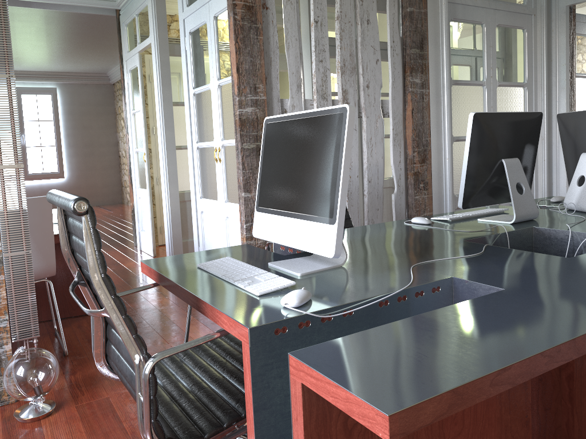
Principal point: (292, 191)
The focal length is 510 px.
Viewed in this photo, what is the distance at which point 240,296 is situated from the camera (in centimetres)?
130

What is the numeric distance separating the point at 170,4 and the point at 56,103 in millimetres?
6187

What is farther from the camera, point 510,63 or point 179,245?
point 179,245

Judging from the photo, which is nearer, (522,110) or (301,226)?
(301,226)

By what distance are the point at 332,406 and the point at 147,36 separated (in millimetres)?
4778

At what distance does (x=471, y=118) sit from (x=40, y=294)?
9.83 ft

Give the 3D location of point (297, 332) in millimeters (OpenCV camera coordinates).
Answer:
(10, 316, 1132)

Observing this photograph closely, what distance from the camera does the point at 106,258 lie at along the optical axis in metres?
5.58

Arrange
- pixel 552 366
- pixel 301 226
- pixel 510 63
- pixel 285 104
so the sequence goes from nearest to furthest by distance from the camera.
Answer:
pixel 552 366 → pixel 301 226 → pixel 285 104 → pixel 510 63

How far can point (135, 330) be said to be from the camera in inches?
45.0

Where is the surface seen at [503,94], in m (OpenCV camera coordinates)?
(1.66, -0.76, 4.00)

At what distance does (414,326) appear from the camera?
1.03 meters

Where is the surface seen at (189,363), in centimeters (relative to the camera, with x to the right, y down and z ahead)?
(-33, 54, 159)

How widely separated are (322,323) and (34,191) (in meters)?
11.4

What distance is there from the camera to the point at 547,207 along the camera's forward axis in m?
2.69

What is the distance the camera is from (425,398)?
74 cm

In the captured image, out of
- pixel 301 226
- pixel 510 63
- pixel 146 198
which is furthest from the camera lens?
pixel 146 198

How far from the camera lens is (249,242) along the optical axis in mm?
2825

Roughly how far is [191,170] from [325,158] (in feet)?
9.66

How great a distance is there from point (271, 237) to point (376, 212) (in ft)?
5.96

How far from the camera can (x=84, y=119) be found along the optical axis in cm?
1147

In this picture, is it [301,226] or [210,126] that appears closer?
[301,226]

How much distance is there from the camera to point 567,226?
2052mm
